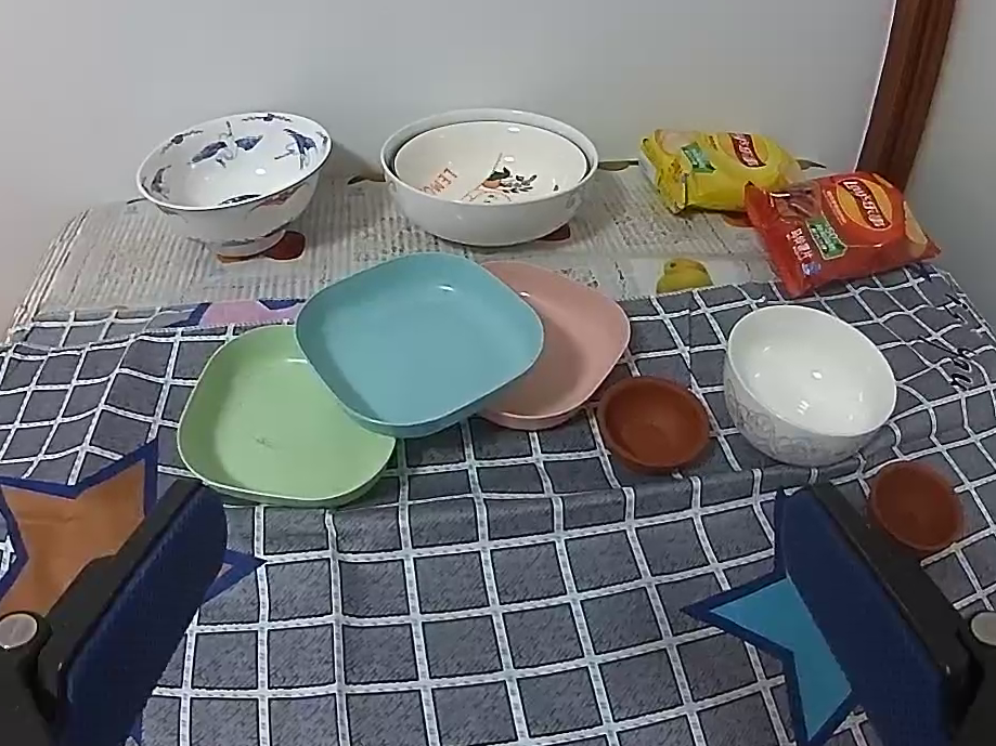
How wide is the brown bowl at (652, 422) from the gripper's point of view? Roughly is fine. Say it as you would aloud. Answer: Seven centimetres
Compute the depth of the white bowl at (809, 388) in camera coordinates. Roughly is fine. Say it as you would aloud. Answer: Forty-four centimetres
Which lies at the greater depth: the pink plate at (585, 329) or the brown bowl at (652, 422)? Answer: The pink plate
